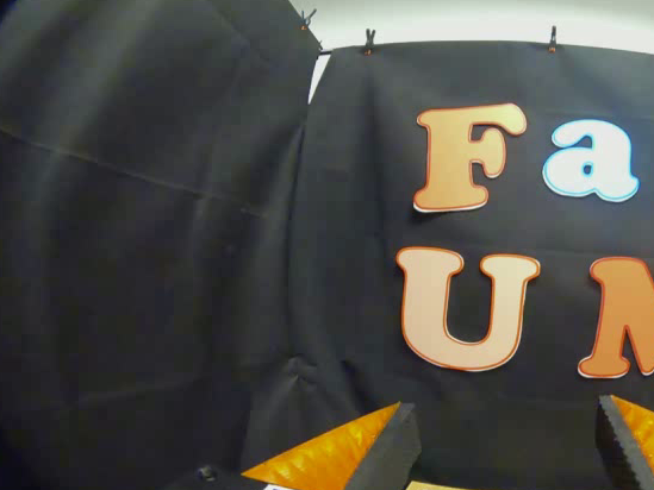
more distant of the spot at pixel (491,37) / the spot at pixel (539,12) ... the spot at pixel (539,12)
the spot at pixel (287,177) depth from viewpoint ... 993 mm
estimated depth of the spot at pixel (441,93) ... 953 mm
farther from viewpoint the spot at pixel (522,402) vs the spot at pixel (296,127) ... the spot at pixel (296,127)
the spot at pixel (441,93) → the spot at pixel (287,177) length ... 493 mm
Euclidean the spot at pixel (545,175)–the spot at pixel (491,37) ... 592 mm
